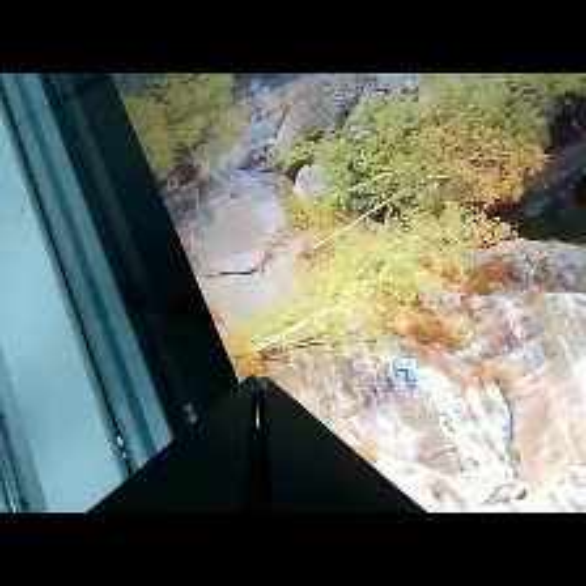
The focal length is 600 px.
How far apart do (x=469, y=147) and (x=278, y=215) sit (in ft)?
0.500

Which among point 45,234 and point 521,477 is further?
point 45,234

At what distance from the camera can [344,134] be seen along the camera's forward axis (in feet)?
1.594

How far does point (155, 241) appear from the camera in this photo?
517 millimetres

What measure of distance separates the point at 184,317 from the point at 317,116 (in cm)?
20.0

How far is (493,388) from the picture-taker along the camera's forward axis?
39.5 cm

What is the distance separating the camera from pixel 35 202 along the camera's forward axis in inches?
21.67

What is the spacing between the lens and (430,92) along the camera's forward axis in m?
0.477

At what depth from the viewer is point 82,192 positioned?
546mm

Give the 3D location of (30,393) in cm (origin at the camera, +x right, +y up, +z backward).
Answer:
(-18.3, -5.6, -49.1)

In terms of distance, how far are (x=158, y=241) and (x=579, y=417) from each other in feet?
1.126

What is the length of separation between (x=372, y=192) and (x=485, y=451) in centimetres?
20.8

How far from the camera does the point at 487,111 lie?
45.7cm

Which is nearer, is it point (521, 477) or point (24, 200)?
point (521, 477)

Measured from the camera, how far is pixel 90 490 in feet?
1.500

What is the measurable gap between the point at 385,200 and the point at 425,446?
0.187 meters

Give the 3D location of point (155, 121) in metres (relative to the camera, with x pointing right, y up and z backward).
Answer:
(-0.089, 0.184, -0.540)

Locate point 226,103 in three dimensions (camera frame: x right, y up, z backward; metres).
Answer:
(-0.025, 0.195, -0.525)

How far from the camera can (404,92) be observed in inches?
19.01

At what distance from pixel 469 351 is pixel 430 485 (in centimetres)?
9.3
